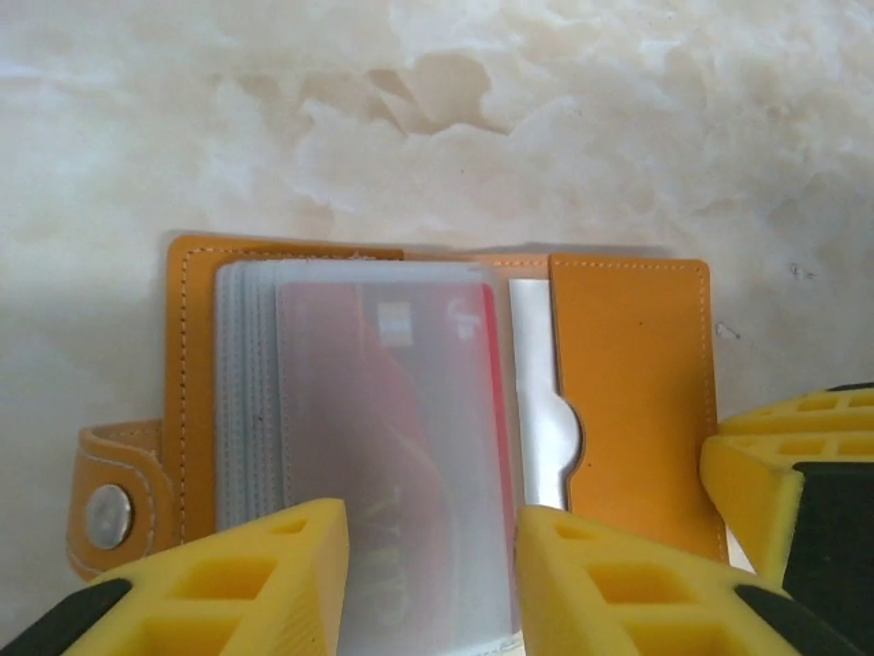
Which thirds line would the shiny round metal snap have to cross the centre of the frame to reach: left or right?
right
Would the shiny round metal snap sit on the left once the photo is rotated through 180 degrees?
no
